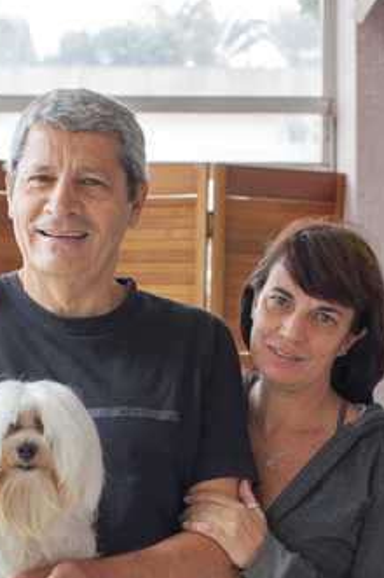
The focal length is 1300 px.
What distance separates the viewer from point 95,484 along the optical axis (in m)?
1.57

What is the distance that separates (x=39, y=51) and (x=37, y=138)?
3.46 m

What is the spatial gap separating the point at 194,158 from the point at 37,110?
11.0ft

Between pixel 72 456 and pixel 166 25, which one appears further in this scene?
pixel 166 25

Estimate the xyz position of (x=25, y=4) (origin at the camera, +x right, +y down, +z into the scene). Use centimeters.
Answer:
(-65, -110, 517)

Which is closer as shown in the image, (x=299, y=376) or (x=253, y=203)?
(x=299, y=376)

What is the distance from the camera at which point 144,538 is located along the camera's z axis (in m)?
1.70

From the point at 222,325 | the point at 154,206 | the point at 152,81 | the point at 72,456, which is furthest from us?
the point at 152,81

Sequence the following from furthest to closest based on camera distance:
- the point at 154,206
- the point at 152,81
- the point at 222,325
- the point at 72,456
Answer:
the point at 152,81
the point at 154,206
the point at 222,325
the point at 72,456

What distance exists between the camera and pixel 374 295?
198 cm

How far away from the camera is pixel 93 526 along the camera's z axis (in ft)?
5.50

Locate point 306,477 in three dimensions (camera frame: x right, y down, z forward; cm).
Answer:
(17, 27, 189)

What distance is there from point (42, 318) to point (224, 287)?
258 centimetres

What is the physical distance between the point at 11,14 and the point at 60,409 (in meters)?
3.87

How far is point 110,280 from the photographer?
71.5 inches

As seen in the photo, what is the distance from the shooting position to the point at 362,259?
1.98 meters

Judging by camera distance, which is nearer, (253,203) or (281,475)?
(281,475)

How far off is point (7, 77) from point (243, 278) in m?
1.39

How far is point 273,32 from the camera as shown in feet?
17.0

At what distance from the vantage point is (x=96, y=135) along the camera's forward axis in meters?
1.76

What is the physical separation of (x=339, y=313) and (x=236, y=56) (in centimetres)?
336

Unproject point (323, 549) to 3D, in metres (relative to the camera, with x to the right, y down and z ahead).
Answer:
(0.19, 0.38, 1.86)

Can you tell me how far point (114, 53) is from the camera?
16.9ft
